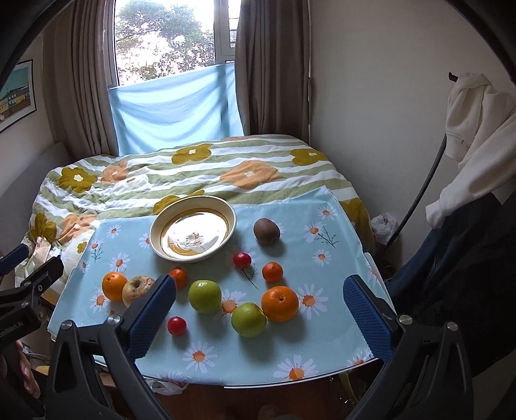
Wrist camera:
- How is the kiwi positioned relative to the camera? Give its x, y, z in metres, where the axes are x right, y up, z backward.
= (0.015, -0.021, -0.391)
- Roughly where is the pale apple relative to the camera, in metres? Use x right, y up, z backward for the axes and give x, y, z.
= (-0.194, -0.110, -0.260)
